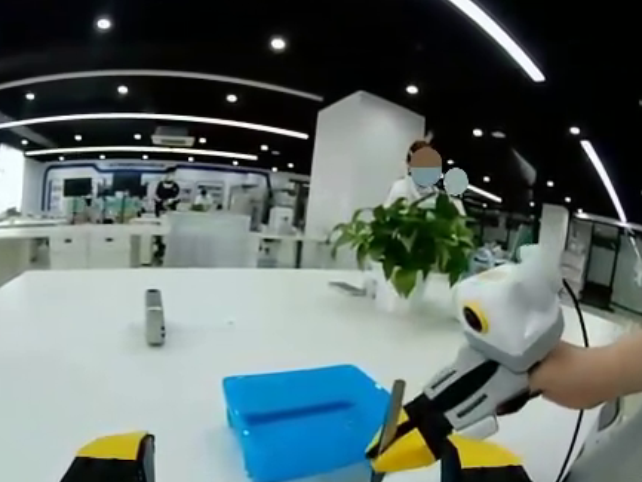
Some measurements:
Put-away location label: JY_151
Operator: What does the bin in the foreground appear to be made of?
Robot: It appears to be made of plastic.
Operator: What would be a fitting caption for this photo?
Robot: A hand-held gripper works at a white table with a leafy plant in a bright, modern office or lab.
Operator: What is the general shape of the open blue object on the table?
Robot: It is roughly rectangular, like a shallow box.
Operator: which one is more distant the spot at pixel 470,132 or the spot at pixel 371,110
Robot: The spot at pixel 470,132.
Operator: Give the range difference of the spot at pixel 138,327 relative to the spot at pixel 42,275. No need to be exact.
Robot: About -9 in.
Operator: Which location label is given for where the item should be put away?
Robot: JY_151
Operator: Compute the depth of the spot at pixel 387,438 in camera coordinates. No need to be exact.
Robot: About 8 in.
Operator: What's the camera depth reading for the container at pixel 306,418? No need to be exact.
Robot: About 12 in.
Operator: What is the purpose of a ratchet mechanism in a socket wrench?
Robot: It lets the handle swing back freely while turning the fastener in only one direction.
